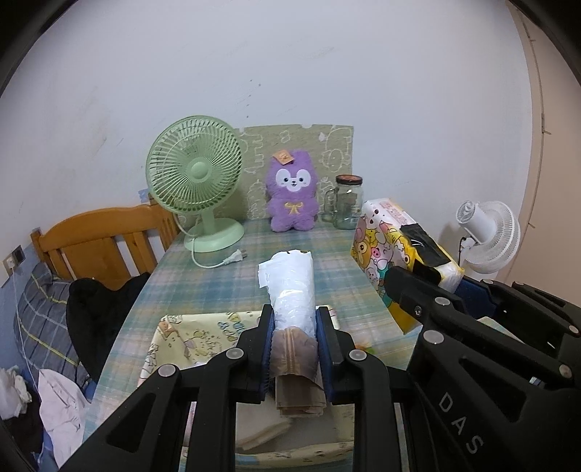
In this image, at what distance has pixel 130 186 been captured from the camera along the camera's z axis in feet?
1.823

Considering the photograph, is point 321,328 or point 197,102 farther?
point 197,102

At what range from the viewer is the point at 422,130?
0.561m

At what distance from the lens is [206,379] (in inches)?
2.45

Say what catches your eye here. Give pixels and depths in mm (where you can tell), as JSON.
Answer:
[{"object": "glass jar", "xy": [347, 201]}, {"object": "yellow patterned fabric box", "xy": [189, 340], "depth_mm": 233}, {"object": "purple plush", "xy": [292, 195], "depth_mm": 551}, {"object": "green fan", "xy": [197, 185], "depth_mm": 403}, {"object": "wooden chair", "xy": [98, 236]}, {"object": "white plastic-wrapped roll", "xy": [290, 286], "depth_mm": 116}]

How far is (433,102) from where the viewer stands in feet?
1.658

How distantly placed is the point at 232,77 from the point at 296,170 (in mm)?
329

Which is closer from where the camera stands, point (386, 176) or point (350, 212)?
point (350, 212)

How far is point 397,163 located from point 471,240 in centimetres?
38.7

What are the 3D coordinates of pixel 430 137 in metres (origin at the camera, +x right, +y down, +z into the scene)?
(0.461, -0.393, 0.572)

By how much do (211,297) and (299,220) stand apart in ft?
0.984

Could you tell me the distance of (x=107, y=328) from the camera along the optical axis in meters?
0.530

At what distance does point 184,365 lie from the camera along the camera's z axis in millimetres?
225

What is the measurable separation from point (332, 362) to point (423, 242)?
0.078 meters

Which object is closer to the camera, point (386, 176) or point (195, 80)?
point (195, 80)

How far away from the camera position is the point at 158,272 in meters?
0.457

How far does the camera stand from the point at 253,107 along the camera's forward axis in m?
0.504

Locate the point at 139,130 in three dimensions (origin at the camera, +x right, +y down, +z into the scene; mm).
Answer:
(-456, -369, 474)
